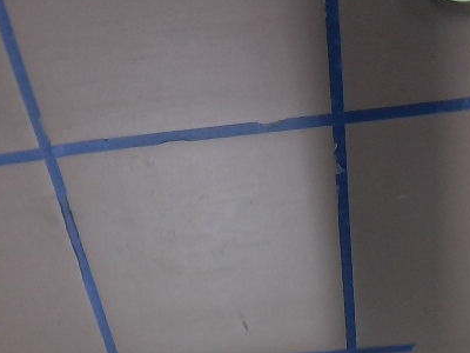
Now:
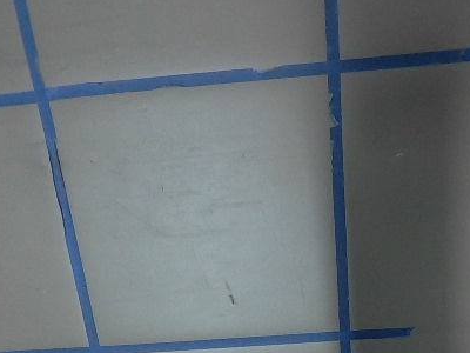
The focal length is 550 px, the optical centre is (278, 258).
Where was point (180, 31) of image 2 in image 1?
[183, 87]
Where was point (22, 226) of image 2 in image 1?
[40, 270]
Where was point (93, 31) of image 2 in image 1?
[95, 90]
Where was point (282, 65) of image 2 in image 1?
[287, 117]
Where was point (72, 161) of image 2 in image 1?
[83, 212]
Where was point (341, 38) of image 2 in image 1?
[345, 90]
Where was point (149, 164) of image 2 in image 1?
[160, 212]
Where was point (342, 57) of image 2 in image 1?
[346, 109]
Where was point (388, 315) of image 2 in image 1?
[391, 335]
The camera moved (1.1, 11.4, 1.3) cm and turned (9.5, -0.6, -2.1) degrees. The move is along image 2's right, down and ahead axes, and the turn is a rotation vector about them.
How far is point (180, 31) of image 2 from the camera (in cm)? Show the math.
Match in image 1: (183, 87)
Lens distortion: small
With the camera's turn undone = (183, 87) rotated by (-9.5, 0.6, 2.1) degrees = (197, 180)
Parallax in y = 180 − 31 = 149 px
Pixels from centre = 180 − 258 = -78 px
Depth = (focal length × move down − pixels from centre × move ahead) ÷ parallax = (550 × 11.4 − (-78) × 1.3) ÷ 149 = (6270 − (-101.4)) ÷ 149 = 6371.4 ÷ 149 = 42.8 cm
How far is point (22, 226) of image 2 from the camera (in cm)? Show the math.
Match in image 1: (40, 270)
Lens distortion: small
With the camera's turn undone = (40, 270) rotated by (-9.5, 0.6, 2.1) degrees = (41, 353)
Parallax in y = 353 − 226 = 127 px
Pixels from centre = 353 − 258 = 95 px
Depth = (focal length × move down − pixels from centre × move ahead) ÷ parallax = (550 × 11.4 − 95 × 1.3) ÷ 127 = (6270 − 123.5) ÷ 127 = 6146.5 ÷ 127 = 48.4 cm
